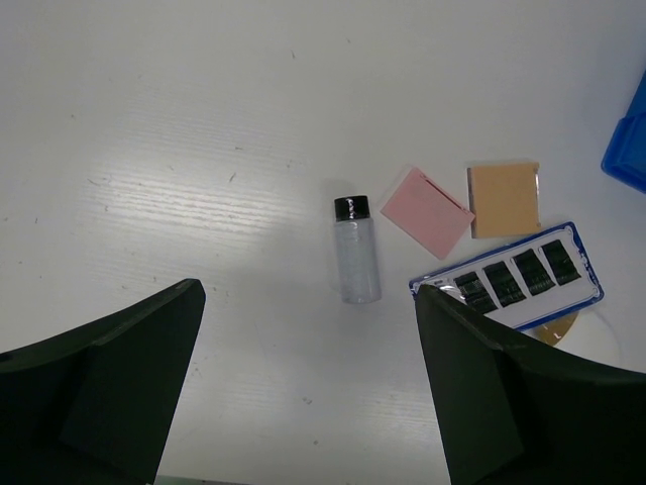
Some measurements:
Operator: how far past point 26,423 is point 406,189, depth-wise
Robot: Looks like 29.7 cm.
Operator: I'd like to know which is nearer the camera: point 472,408 or point 437,359.
Robot: That's point 472,408.
Operator: What distance is point 494,115 from the camera at?
Robot: 37.1 cm or so.
Operator: Please give distance of point 494,115 from point 406,189.
Robot: 11.2 cm or so.
Operator: What's the range from the camera to point 15,220?
Robot: Depth: 32.4 cm.
Operator: What's the length of the vector from point 437,359 to point 15,220?
Robot: 35.6 cm
Operator: What depth does the camera see point 643,334 at?
Robot: The camera is 39.6 cm from point 643,334.
